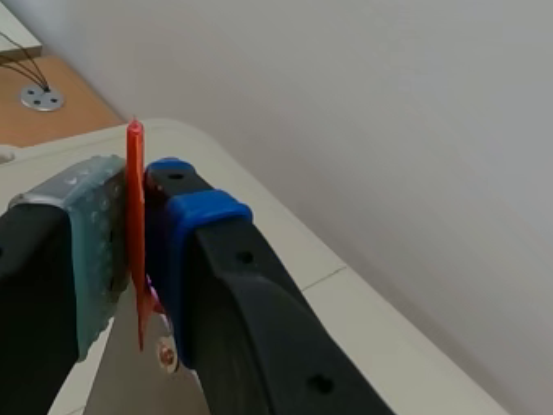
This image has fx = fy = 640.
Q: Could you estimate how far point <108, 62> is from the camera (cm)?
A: 104.5 centimeters
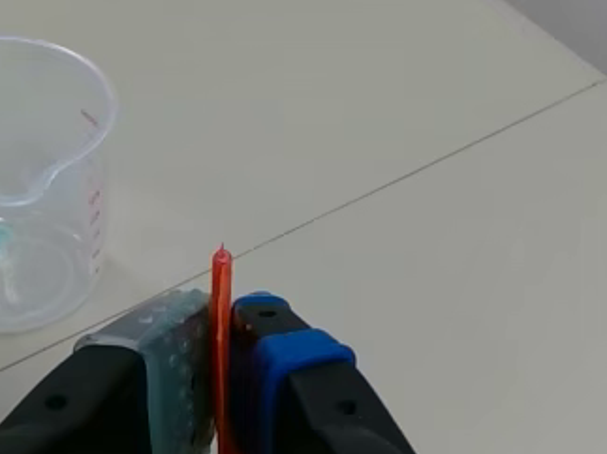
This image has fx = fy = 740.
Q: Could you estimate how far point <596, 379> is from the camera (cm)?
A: 33.4 centimeters
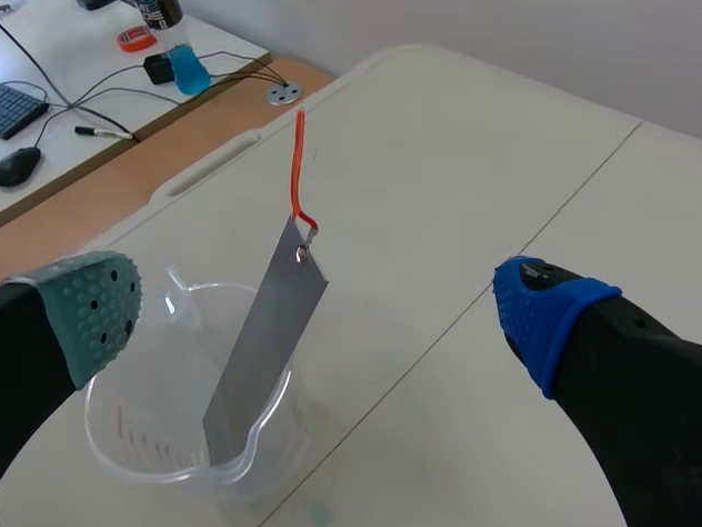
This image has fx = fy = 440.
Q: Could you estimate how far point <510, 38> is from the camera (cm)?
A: 54.6 centimeters
